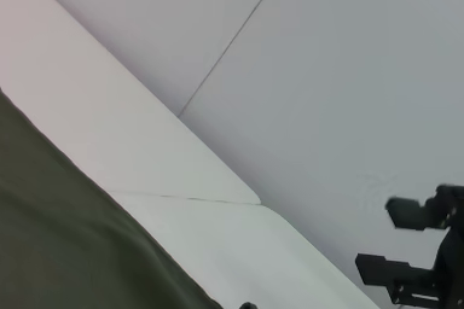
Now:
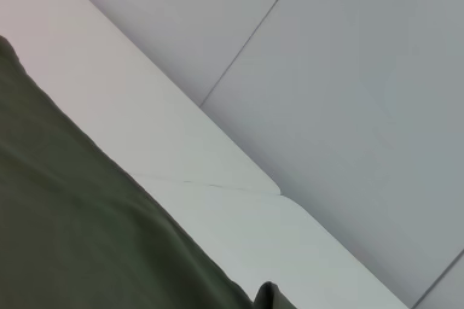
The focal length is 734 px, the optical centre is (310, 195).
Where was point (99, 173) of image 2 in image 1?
[77, 193]
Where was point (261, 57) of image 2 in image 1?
[239, 66]
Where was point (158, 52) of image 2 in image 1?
[136, 61]
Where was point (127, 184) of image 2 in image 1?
[105, 203]
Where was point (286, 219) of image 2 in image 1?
[266, 229]
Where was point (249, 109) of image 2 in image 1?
[228, 117]
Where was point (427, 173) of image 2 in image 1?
[405, 181]
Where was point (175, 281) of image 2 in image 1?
[155, 303]
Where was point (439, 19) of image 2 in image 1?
[415, 29]
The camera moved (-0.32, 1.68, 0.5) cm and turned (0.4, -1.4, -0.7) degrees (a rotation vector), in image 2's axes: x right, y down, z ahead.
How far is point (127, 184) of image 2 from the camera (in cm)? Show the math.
Same point in image 1: (105, 203)
Lens distortion: small
Without the rotation = (105, 203) rotated by (-0.4, 1.4, 0.7) degrees = (124, 206)
Shift in y = 206 − 184 = 22 px
Pixels from centre = 206 − 195 = 11 px
Depth = (focal length × move down − pixels from centre × move ahead) ÷ shift = (734 × 1.68 − 11 × 0.5) ÷ 22 = (1233.12 − 5.5) ÷ 22 = 1227.62 ÷ 22 = 55.8 cm
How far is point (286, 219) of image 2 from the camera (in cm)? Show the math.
Same point in image 1: (266, 229)
Lens distortion: small
Without the rotation = (266, 229) rotated by (-0.4, 1.4, 0.7) degrees = (284, 234)
Shift in y = 234 − 219 = 15 px
Pixels from centre = 234 − 195 = 39 px
Depth = (focal length × move down − pixels from centre × move ahead) ÷ shift = (734 × 1.68 − 39 × 0.5) ÷ 15 = (1233.12 − 19.5) ÷ 15 = 1213.62 ÷ 15 = 80.9 cm
